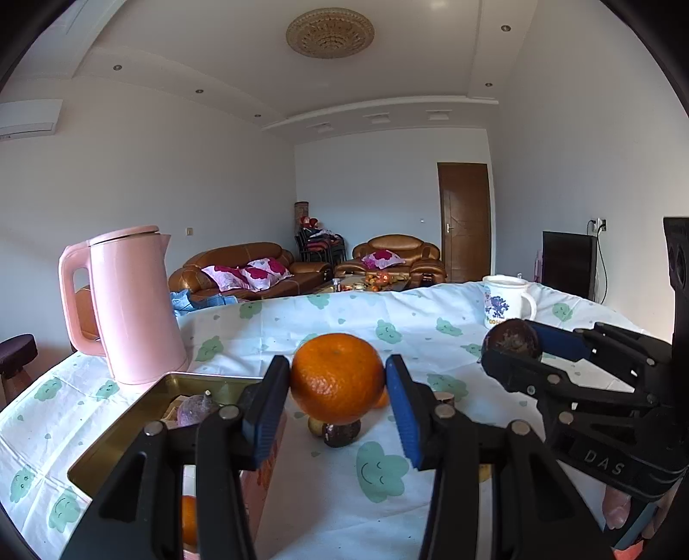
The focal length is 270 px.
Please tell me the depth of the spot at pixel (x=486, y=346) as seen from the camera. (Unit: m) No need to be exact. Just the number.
0.14
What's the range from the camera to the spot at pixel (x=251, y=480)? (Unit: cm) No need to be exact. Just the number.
14
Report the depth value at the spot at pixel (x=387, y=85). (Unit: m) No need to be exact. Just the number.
2.61
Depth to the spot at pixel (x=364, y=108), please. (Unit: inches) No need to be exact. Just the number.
124
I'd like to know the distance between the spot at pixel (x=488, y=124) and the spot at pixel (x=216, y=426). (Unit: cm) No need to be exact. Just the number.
482
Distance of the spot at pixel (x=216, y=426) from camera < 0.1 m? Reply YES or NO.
YES
